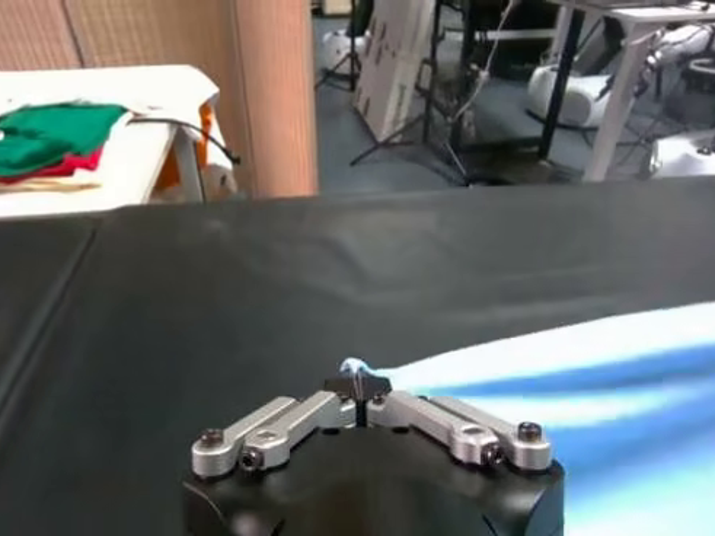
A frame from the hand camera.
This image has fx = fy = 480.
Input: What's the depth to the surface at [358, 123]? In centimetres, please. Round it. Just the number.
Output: 273
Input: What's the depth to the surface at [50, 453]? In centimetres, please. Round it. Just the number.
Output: 25
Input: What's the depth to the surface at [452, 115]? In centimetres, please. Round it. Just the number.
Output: 225
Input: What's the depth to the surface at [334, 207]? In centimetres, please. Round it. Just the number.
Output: 47
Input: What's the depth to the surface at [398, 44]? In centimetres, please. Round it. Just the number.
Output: 232
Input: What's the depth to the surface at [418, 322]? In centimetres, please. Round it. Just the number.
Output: 35
